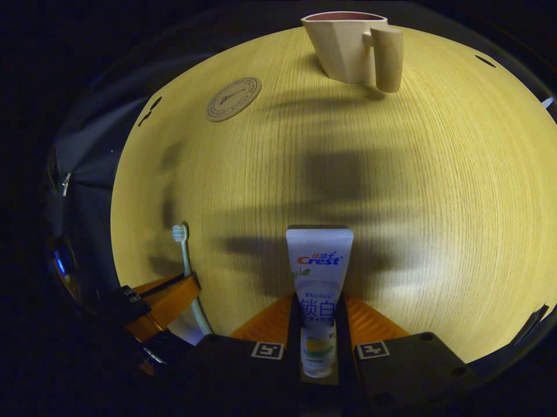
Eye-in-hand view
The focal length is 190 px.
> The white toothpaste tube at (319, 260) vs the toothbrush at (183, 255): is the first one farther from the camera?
no
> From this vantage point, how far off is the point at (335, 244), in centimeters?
about 10.0 centimeters
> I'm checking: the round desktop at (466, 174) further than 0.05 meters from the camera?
yes
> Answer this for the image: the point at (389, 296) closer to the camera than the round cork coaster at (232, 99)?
yes
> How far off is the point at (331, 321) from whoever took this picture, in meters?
about 0.108 meters
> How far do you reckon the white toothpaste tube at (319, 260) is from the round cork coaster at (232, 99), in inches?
about 10.3 inches
